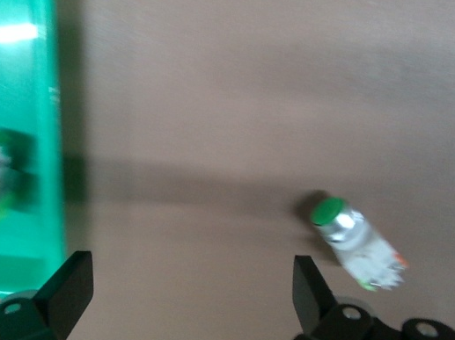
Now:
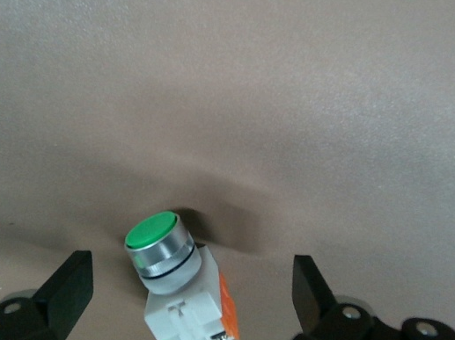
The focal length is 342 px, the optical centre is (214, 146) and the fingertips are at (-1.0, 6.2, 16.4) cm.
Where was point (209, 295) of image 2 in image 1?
[379, 241]
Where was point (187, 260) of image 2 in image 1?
[356, 224]
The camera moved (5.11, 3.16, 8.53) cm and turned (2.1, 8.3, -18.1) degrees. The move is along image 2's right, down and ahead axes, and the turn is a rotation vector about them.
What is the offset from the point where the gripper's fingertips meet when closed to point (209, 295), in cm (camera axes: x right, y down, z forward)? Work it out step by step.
Match in image 1: (379, 241)
Lens distortion: small
With the camera's turn undone = (379, 241) rotated by (-2.1, -8.3, 18.1) degrees = (287, 287)
Disparity in x = 287 - 209 = 78 px
Pixels from centre = 287 - 214 = 73 px
Depth = (focal length × move right - pixels from centre × move ahead) / disparity = (342 × 5.11 - 73 × 8.53) / 78 = (1747.62 - 622.69) / 78 = 1124.93 / 78 = 14.4 cm
Right of the camera = (x - centre x) × depth / focal length = (209 - 214) × 14.4 / 342 = -0.2 cm
Down from the camera = (y - centre y) × depth / focal length = (295 - 146) × 14.4 / 342 = 6.3 cm
From the fingertips = (right, down, depth) - fingertips = (-0.2, 6.3, 14.4) - (-1.0, 6.2, 16.4) = (0.8, 0.1, -2.0) cm
Between the fingers? yes
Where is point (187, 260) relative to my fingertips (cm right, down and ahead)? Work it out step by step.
Match in image 1: (356, 224)
Lens distortion: small
With the camera's turn undone = (356, 224) rotated by (-2.1, -8.3, 18.1) degrees = (271, 265)
Disparity in x = 271 - 187 = 84 px
Pixels from centre = 271 - 214 = 57 px
Depth = (focal length × move right - pixels from centre × move ahead) / disparity = (342 × 5.11 - 57 × 8.53) / 84 = (1747.62 - 486.21) / 84 = 1261.41 / 84 = 15.0 cm
Right of the camera = (x - centre x) × depth / focal length = (187 - 214) × 15.0 / 342 = -1.2 cm
Down from the camera = (y - centre y) × depth / focal length = (260 - 146) × 15.0 / 342 = 5.0 cm
From the fingertips = (right, down, depth) - fingertips = (-1.2, 5.0, 15.0) - (-1.0, 6.2, 16.4) = (-0.2, -1.2, -1.4) cm
Between the fingers? maybe
